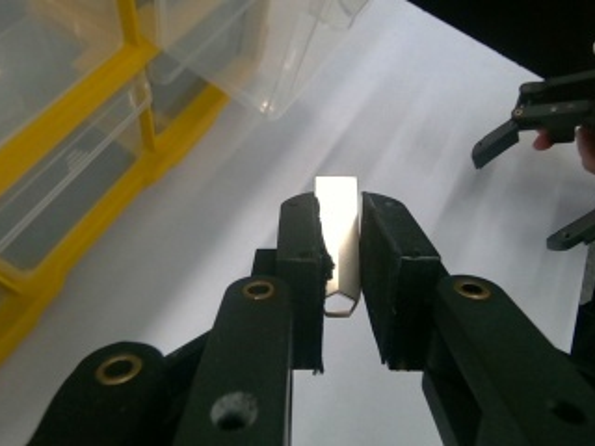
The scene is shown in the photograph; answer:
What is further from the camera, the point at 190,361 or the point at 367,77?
the point at 367,77

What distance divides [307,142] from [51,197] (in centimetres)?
21.2

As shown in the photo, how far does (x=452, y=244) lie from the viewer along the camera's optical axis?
340 millimetres

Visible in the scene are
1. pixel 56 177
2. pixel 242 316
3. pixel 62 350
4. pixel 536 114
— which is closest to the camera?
pixel 242 316

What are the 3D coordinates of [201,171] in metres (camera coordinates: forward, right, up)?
(0.317, -0.075, 0.040)

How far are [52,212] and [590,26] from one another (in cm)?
129.1

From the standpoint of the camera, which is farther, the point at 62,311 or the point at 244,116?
the point at 244,116

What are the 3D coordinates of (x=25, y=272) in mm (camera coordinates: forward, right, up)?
(229, -156, -28)

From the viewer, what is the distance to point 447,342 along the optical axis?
0.07 metres

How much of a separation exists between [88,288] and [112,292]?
16 mm

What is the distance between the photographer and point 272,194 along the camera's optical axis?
0.32 metres

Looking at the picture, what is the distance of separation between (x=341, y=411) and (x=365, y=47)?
33.9 cm

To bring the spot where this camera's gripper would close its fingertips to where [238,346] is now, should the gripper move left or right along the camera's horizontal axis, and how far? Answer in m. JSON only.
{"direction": "left", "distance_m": 0.019}

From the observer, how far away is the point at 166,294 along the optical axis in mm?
275

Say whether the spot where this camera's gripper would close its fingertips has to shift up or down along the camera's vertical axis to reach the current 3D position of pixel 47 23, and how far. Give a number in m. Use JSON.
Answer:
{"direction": "up", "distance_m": 0.077}

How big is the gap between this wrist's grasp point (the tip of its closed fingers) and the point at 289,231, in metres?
0.03

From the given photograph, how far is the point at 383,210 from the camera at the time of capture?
0.09m

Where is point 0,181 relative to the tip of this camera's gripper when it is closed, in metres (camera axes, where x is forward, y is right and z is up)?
(0.051, -0.130, 0.019)

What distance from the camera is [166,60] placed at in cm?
21.7

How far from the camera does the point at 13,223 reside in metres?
0.18

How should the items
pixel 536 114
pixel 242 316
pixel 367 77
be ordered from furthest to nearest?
pixel 367 77
pixel 536 114
pixel 242 316

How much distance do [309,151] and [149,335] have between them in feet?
0.63

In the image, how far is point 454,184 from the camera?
1.198 ft

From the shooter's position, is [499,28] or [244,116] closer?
[244,116]

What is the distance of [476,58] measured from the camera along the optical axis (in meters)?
0.44

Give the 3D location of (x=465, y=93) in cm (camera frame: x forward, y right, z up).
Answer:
(41.4, 17.3, 13.3)

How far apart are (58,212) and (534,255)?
367mm
